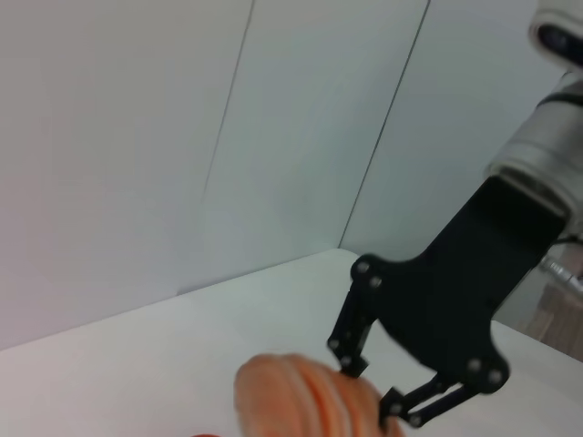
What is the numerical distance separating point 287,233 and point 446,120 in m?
0.308

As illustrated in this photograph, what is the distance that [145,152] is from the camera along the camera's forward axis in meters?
0.463

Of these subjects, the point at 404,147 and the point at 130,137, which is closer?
the point at 130,137

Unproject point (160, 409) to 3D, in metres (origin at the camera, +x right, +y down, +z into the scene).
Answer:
(-0.092, 0.139, 0.413)

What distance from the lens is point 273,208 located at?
0.689m

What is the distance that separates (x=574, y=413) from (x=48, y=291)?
1.811 feet

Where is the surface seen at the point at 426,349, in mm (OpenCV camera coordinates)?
(63, 57, 248)

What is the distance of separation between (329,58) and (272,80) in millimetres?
112

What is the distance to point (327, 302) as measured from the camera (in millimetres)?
693

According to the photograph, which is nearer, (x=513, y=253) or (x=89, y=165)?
(x=513, y=253)

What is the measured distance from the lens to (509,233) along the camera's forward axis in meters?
0.252

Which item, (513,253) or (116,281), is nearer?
(513,253)

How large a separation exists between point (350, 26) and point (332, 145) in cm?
15.8

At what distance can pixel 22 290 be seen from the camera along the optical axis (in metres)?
0.415

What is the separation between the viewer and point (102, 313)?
500mm

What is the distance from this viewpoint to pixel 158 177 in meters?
0.488

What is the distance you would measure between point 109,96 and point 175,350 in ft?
0.737

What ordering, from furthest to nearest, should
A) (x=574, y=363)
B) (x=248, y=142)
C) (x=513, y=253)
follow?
(x=574, y=363) > (x=248, y=142) > (x=513, y=253)

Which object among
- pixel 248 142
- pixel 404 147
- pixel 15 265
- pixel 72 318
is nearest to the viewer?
pixel 15 265

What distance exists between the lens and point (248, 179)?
613 mm

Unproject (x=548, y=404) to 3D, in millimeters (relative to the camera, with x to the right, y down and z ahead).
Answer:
(289, 202, 614)

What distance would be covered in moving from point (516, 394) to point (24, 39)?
1.898 feet

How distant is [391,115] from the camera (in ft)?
2.865
